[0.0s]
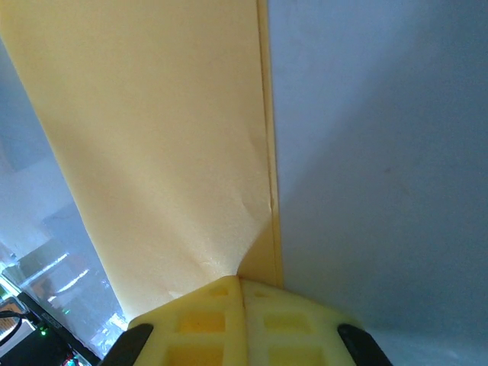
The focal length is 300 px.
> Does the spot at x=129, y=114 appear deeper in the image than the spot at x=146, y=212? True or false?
False.
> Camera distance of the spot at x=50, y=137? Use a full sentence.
The spot at x=50, y=137 sits 12.0 cm from the camera.
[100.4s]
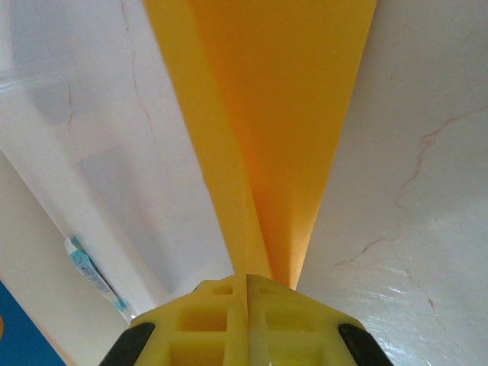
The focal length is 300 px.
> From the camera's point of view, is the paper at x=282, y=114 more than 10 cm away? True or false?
True.
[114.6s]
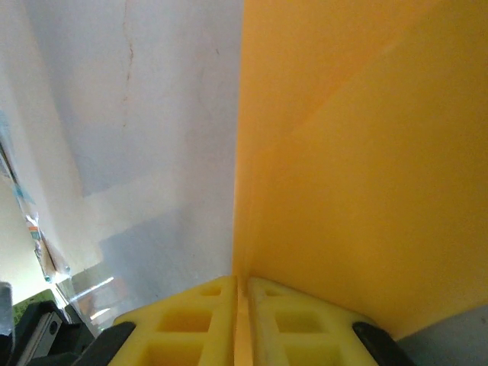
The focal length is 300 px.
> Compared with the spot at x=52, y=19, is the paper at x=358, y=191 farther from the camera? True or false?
False.
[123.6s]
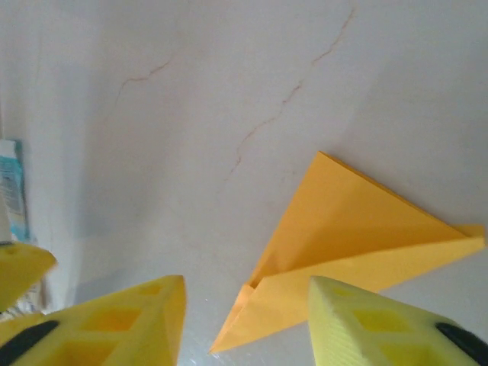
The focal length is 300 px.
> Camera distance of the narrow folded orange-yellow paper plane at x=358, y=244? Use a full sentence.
From the lens, the narrow folded orange-yellow paper plane at x=358, y=244 is about 16.4 cm away.
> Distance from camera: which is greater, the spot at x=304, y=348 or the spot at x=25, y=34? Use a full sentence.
Comparing the spot at x=304, y=348 with the spot at x=25, y=34, the object at greater depth is the spot at x=25, y=34.
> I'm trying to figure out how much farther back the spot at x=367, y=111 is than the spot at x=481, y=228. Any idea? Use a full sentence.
Subtracting the depth of the spot at x=481, y=228 from that of the spot at x=367, y=111 gives 2.4 cm.
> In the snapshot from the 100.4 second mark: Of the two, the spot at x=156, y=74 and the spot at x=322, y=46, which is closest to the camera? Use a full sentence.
When the spot at x=156, y=74 and the spot at x=322, y=46 are compared by distance to the camera, the closer is the spot at x=322, y=46.
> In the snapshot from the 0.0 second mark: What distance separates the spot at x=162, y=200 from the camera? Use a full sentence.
In camera coordinates, the spot at x=162, y=200 has a depth of 10.0 cm.
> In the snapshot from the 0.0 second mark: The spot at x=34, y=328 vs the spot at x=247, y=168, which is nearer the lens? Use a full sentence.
Comparing the spot at x=34, y=328 and the spot at x=247, y=168, the smaller distance from the camera belongs to the spot at x=247, y=168.
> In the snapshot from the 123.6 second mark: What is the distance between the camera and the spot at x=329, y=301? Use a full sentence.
The range from the camera to the spot at x=329, y=301 is 7.4 cm.
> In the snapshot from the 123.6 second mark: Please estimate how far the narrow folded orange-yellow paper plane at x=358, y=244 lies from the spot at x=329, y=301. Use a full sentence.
A string stretched from the narrow folded orange-yellow paper plane at x=358, y=244 to the spot at x=329, y=301 would measure 9.9 cm.
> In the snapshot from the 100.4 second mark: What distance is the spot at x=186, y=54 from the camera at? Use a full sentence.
The estimated depth of the spot at x=186, y=54 from the camera is 14.8 cm.
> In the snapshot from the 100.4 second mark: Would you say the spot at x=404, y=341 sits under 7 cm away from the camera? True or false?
False.
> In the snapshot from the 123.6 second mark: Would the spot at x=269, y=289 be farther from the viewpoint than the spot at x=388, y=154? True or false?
True.
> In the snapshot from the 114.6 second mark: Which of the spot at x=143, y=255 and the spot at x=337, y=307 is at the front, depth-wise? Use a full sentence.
Looking at the spot at x=143, y=255 and the spot at x=337, y=307, the camera sits closer to the spot at x=337, y=307.
